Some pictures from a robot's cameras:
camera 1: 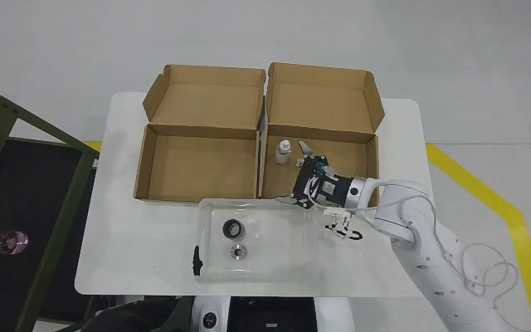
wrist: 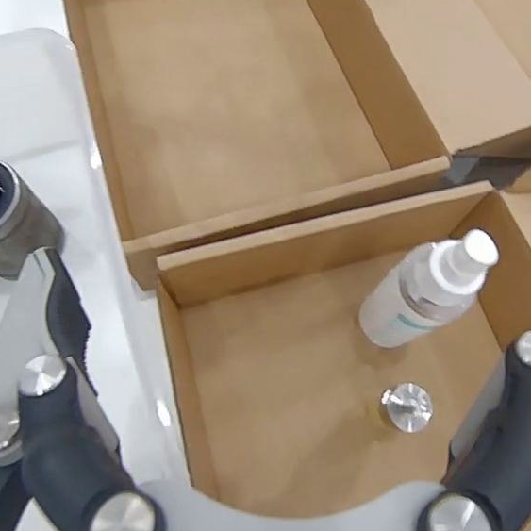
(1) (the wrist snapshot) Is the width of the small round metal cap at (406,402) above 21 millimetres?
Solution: Yes
